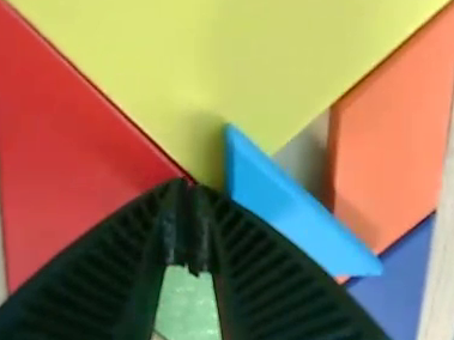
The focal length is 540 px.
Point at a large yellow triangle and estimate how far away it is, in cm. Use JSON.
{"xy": [192, 58], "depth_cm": 11.5}
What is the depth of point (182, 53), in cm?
11.5
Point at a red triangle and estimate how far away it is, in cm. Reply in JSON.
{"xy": [74, 161], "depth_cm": 12.0}
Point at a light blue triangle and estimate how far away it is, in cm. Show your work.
Location: (261, 187)
Opposite edges: (226, 155), (359, 276)
Span in the image = √((359 − 226)² + (276 − 155)²) = 180 px
Real span ≈ 4.0 cm
Depth = focal length × real span / span in the image = 540 × 4.0 / 180 = 12.0 cm
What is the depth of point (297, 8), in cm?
11.3
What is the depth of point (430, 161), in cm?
12.4
